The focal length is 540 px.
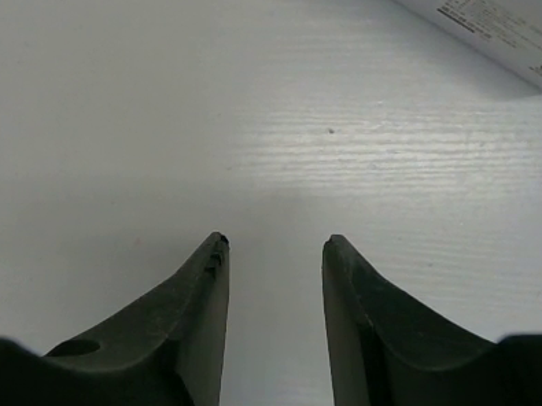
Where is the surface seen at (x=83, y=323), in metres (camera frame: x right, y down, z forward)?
(-0.096, 0.061, 0.282)

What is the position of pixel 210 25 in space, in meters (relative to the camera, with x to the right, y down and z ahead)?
(-0.032, -0.093, 0.277)

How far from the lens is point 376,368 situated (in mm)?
81

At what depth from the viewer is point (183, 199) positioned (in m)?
0.28

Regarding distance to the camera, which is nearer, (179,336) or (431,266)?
(179,336)

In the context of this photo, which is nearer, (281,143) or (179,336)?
(179,336)

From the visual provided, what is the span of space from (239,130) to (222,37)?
50 mm

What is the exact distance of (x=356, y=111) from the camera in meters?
0.28

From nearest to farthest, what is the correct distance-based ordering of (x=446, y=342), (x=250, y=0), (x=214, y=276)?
(x=446, y=342) → (x=214, y=276) → (x=250, y=0)

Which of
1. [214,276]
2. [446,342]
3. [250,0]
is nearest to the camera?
[446,342]

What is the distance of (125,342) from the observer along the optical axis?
3.09 inches

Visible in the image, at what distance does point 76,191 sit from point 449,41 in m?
0.21

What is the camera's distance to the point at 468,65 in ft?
0.90

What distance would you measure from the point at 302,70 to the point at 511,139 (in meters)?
0.11

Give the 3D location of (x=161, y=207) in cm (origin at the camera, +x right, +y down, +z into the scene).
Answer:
(-5.6, 0.2, 27.9)

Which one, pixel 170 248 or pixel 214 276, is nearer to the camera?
pixel 214 276

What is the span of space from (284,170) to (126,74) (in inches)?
3.79

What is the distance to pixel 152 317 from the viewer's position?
0.09m

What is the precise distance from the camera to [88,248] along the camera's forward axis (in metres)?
0.28

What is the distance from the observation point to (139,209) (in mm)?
280

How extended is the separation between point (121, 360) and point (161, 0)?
0.25 meters

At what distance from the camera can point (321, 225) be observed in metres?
0.28

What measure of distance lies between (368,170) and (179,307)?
0.20 meters
